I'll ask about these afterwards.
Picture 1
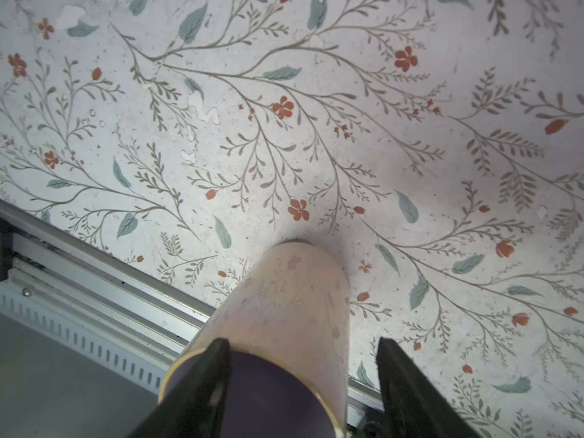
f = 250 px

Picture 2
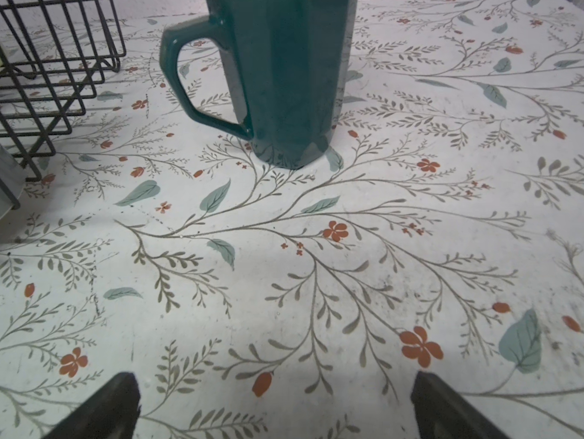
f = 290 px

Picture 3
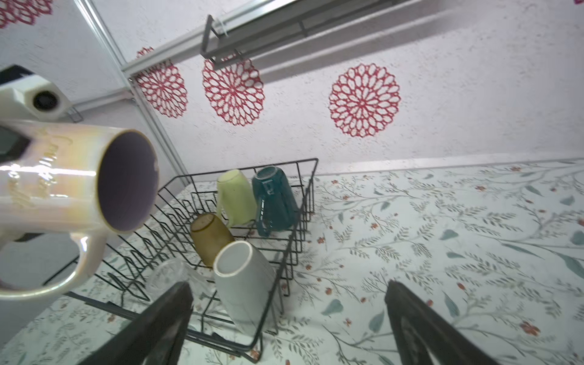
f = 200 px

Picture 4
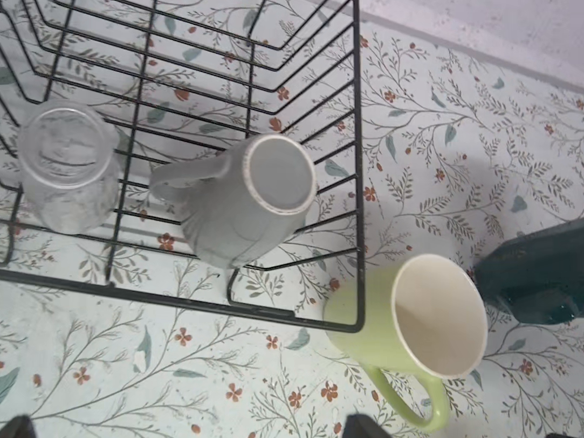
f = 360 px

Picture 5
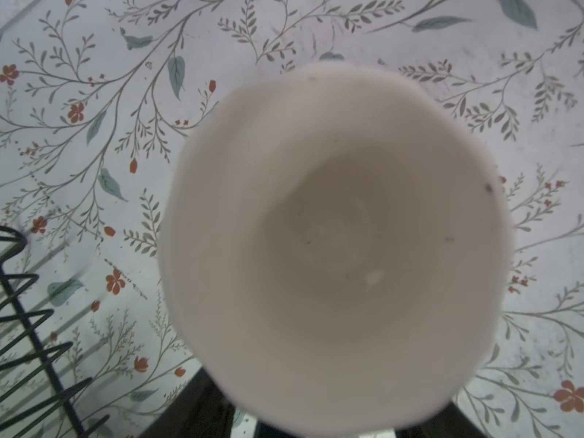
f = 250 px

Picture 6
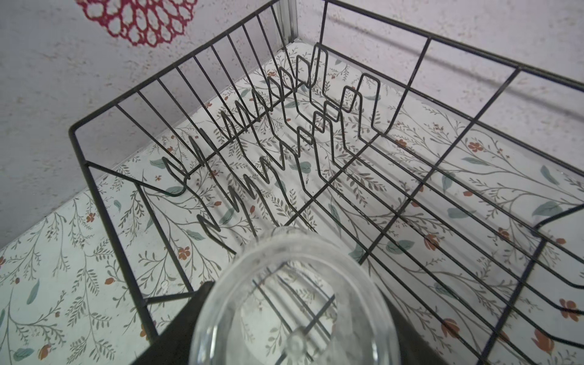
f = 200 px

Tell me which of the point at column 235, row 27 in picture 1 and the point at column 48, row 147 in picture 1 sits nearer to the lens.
point at column 235, row 27 in picture 1
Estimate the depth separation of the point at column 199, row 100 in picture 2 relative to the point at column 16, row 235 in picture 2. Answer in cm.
9.3
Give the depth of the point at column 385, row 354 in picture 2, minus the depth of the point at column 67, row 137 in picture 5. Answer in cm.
-7.0
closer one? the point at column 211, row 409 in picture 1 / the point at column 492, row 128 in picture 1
point at column 211, row 409 in picture 1
